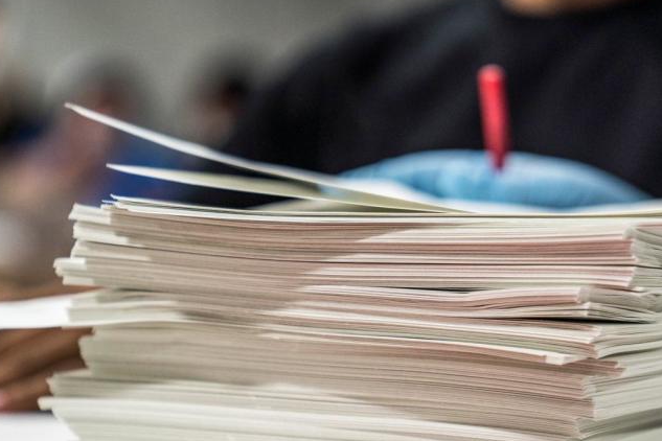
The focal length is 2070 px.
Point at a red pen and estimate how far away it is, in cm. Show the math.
Location: (494, 114)
Endpoints: (489, 64), (499, 170)
Size in the image = √((499 − 489)² + (170 − 64)²) = 106 px
True size ≈ 4.9 cm
Distance from the camera = focal length × true size ÷ size in the image = 2070 × 4.9 ÷ 106 = 95.7 cm
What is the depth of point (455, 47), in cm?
134.2
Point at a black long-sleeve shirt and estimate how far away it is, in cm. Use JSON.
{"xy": [643, 76], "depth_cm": 126.0}
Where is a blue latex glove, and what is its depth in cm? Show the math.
Location: (505, 182)
Endpoints: (344, 173), (643, 192)
Size in the image = √((643 − 344)² + (192 − 173)²) = 300 px
True size ≈ 14.9 cm
Distance from the camera = focal length × true size ÷ size in the image = 2070 × 14.9 ÷ 300 = 102.8 cm
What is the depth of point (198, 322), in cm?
80.2
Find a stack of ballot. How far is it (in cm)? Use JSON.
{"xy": [432, 349], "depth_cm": 76.7}
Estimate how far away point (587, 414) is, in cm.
74.3
